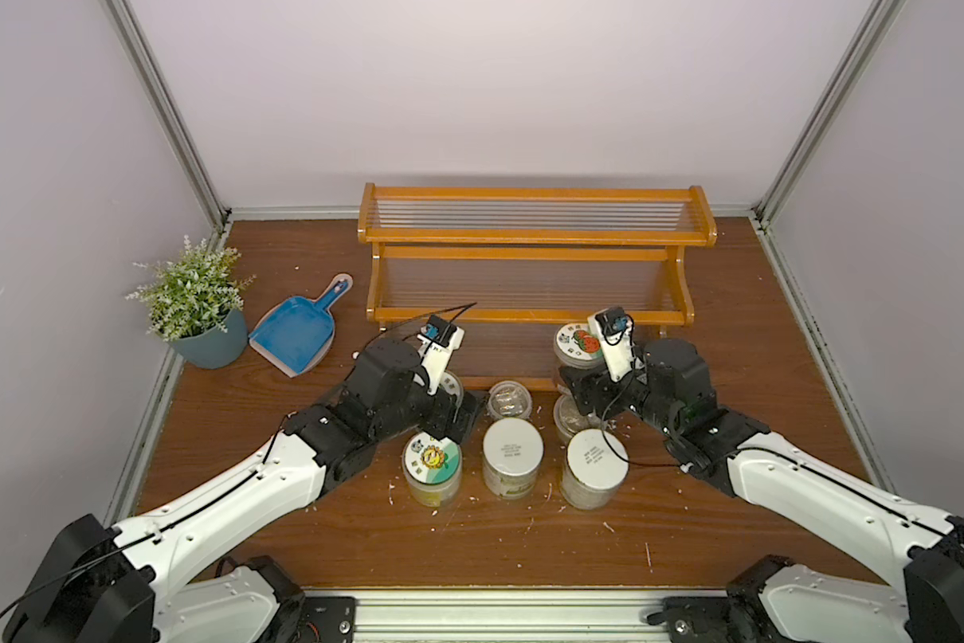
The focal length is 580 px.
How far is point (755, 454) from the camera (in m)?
0.581
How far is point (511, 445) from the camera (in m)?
0.807
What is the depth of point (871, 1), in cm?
91.6
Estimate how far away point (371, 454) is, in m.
0.620
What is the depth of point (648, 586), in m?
0.782
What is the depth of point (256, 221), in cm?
125.6
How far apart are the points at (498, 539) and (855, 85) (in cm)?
95.4
